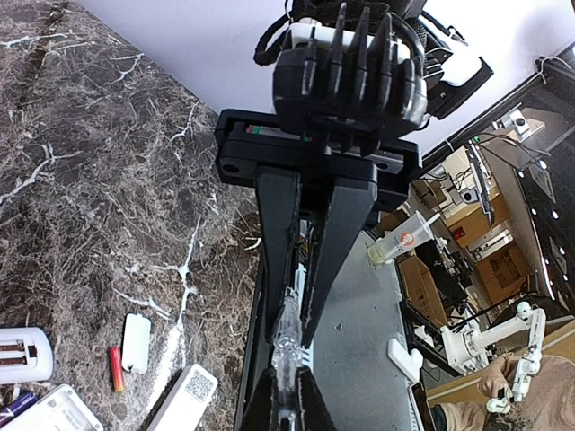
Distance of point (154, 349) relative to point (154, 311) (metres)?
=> Taking depth into account, point (154, 311) and point (154, 349) are 0.044 metres apart.
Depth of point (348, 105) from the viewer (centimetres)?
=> Point (348, 105) sits 7.7 centimetres from the camera.
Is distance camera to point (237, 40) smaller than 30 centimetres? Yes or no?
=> No
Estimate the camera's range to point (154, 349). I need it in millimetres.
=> The distance between the lens and point (154, 349) is 280 millimetres.
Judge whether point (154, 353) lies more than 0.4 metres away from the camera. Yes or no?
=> No
